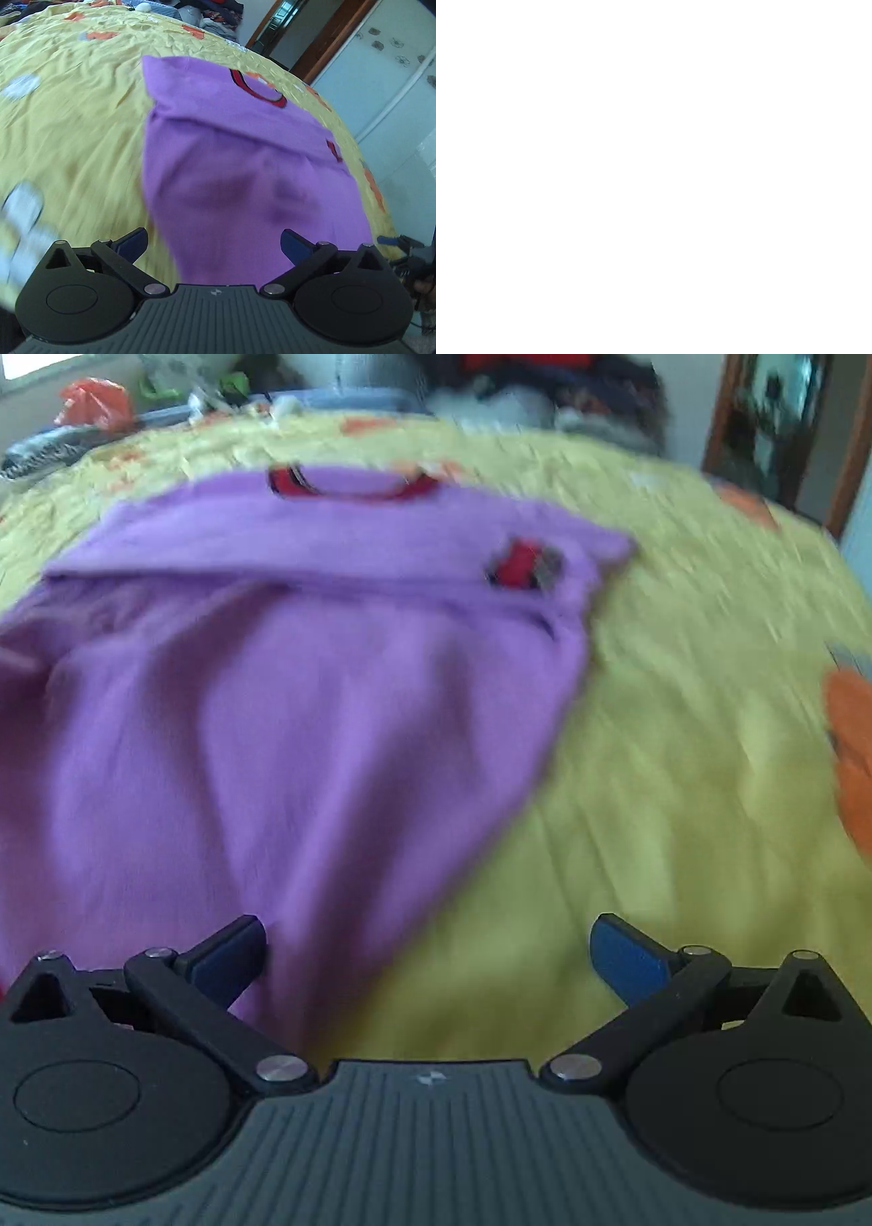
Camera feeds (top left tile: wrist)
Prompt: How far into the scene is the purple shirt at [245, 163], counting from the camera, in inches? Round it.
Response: 10 in

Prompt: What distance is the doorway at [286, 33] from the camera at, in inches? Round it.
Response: 121 in

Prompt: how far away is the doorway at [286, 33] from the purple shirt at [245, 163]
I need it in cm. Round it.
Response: 435 cm

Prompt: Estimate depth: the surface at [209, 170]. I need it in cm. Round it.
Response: 22 cm

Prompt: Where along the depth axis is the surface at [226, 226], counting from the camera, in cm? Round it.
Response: 19 cm

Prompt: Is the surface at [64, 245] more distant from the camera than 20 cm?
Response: no

